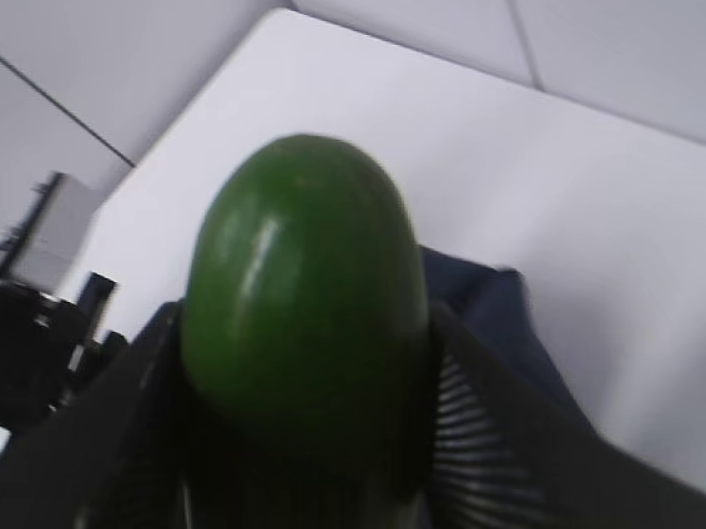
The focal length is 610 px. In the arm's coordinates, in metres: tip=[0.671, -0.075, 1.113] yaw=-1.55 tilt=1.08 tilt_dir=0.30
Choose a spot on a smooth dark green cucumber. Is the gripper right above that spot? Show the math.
Smooth dark green cucumber: pixel (304, 293)
Spot straight below the gripper: (303, 335)
Offset right in the image: about 0.017 m
Offset up in the image: about -0.007 m, after correcting for the viewing angle (in raw pixels, the point is above the landing spot)
Image right, in the arm's axes = (cos(yaw), sin(yaw)) = (cos(-1.55), sin(-1.55)) = (0.021, -1.000)
Image up, in the arm's axes = (-sin(yaw), cos(yaw)) = (1.000, 0.021)
Move = offset right * image right + offset up * image up = 0.017 * (0.021, -1.000) + (-0.007) * (1.000, 0.021) = (-0.007, -0.017) m
Target = tip + move = (0.671, -0.075) + (-0.007, -0.017) = (0.664, -0.092) m
Distance to move = sqrt((-0.007)^2 + (-0.017)^2) = 0.018 m
Lined up (within 0.02 m)? 0.018 < 0.02, so yes
